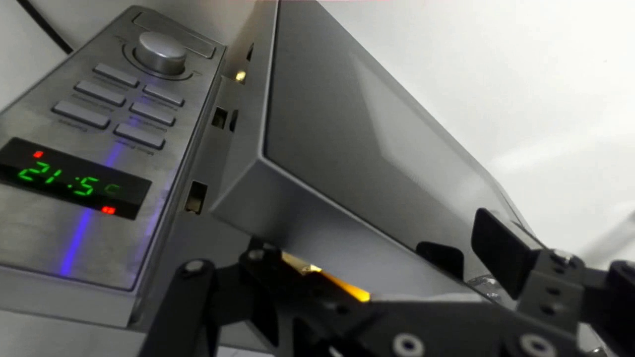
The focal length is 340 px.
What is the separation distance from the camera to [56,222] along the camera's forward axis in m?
0.127

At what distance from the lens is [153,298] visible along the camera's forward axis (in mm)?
147

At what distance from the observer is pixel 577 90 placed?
1.194 ft

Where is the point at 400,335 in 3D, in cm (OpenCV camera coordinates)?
(1.9, 3.3, 7.2)

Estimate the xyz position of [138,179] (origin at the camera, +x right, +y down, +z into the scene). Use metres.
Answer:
(-0.081, 0.001, 0.157)

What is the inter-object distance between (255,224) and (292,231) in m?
0.013

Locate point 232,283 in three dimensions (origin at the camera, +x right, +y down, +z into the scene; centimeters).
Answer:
(-2.6, 3.4, 10.9)

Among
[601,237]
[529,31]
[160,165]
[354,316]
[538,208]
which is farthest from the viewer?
[601,237]

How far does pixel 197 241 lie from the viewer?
0.184 metres

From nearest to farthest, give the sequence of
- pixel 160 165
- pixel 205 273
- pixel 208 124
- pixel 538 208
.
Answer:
pixel 205 273, pixel 160 165, pixel 208 124, pixel 538 208

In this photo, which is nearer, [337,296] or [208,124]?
[337,296]

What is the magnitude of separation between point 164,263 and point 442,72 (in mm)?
308

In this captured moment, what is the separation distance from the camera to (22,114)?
14.9 centimetres

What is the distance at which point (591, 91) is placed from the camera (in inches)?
14.39

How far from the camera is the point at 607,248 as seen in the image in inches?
22.31

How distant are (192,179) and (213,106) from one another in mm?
73

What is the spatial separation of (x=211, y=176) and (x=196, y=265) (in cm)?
11.8

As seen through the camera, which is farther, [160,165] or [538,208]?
[538,208]

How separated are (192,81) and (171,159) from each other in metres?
0.082

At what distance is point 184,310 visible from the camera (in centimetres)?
8.8

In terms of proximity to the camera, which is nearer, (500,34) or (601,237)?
(500,34)

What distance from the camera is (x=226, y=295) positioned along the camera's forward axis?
0.350 feet

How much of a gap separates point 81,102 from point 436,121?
12.86 inches
